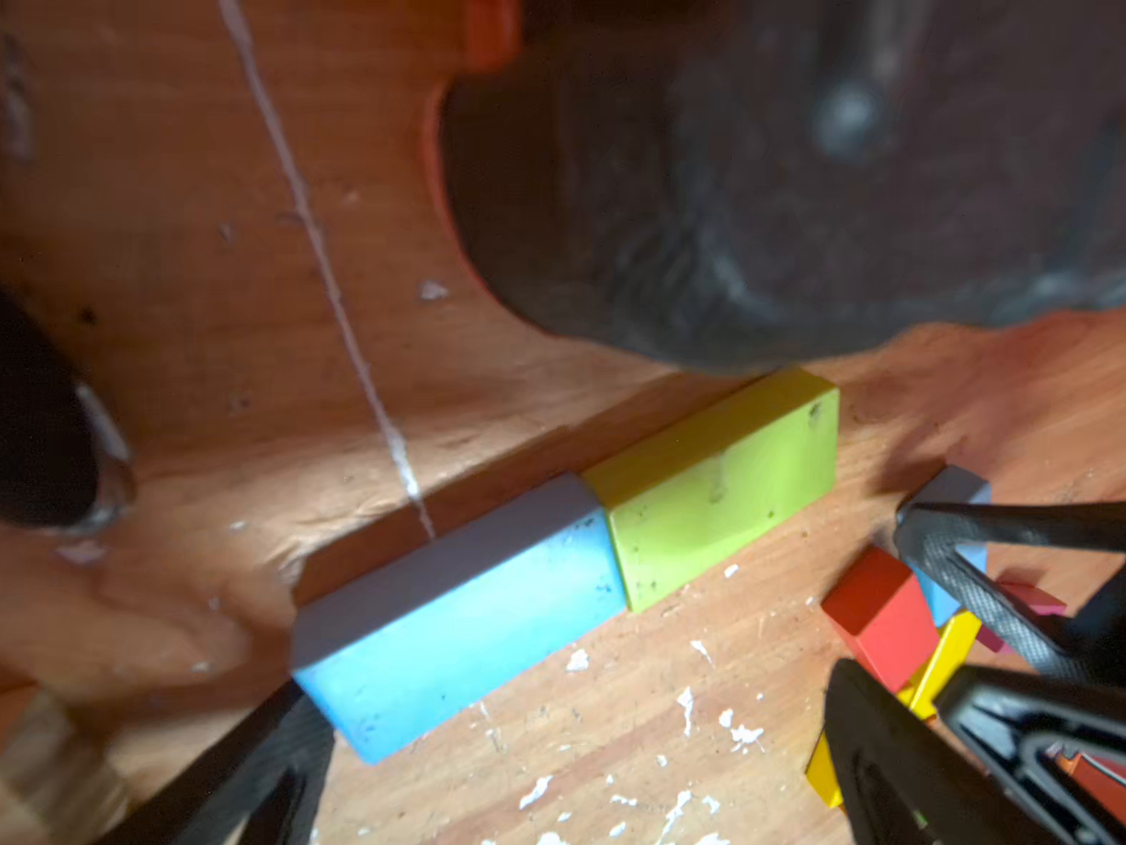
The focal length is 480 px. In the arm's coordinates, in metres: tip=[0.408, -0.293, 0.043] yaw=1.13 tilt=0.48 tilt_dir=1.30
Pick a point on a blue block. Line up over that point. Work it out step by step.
Blue block: pixel (426, 634)
Spot straight below the gripper: (560, 651)
Gap right in the image ≈ -0.026 m
Gap up in the image ≈ 0.017 m
Image right, in the arm's axes = (cos(yaw), sin(yaw)) = (cos(1.13), sin(1.13)) = (0.427, 0.904)
Image up, in the arm's axes = (-sin(yaw), cos(yaw)) = (-0.904, 0.427)
Move = gap right * image right + gap up * image up = -0.026 * (0.427, 0.904) + 0.017 * (-0.904, 0.427) = (-0.026, -0.016) m
Goal = tip + move = (0.408, -0.293) + (-0.026, -0.016) = (0.382, -0.309) m
Distance to move = sqrt((-0.026)^2 + (-0.016)^2) = 0.031 m
Lined up to begin with (within 0.02 m)? 0.031 >= 0.02, so no
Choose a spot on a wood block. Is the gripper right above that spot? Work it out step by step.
Wood block: pixel (873, 607)
Spot straight below the gripper: (560, 651)
Gap right in the image ≈ 0.114 m
Gap up in the image ≈ -0.035 m, ignoring height (the point only appears above the landing spot because of the viewpoint)
Image right, in the arm's axes = (cos(yaw), sin(yaw)) = (cos(1.13), sin(1.13)) = (0.427, 0.904)
Image up, in the arm's axes = (-sin(yaw), cos(yaw)) = (-0.904, 0.427)
Move = gap right * image right + gap up * image up = 0.114 * (0.427, 0.904) + (-0.035) * (-0.904, 0.427) = (0.080, 0.088) m
Goal = tip + move = (0.408, -0.293) + (0.080, 0.088) = (0.488, -0.205) m
Distance to move = sqrt(0.080^2 + 0.088^2) = 0.119 m
Lined up (within 0.02 m)? 0.119 >= 0.02, so no
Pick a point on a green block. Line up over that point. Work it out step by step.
Green block: pixel (711, 483)
Spot straight below the gripper: (560, 651)
Gap right in the image ≈ 0.035 m
Gap up in the image ≈ 0.031 m
Image right, in the arm's axes = (cos(yaw), sin(yaw)) = (cos(1.13), sin(1.13)) = (0.427, 0.904)
Image up, in the arm's axes = (-sin(yaw), cos(yaw)) = (-0.904, 0.427)
Move = gap right * image right + gap up * image up = 0.035 * (0.427, 0.904) + 0.031 * (-0.904, 0.427) = (-0.013, 0.045) m
Goal = tip + move = (0.408, -0.293) + (-0.013, 0.045) = (0.395, -0.248) m
Distance to move = sqrt((-0.013)^2 + 0.045^2) = 0.047 m
Lined up to begin with (within 0.02 m)? 0.047 >= 0.02, so no
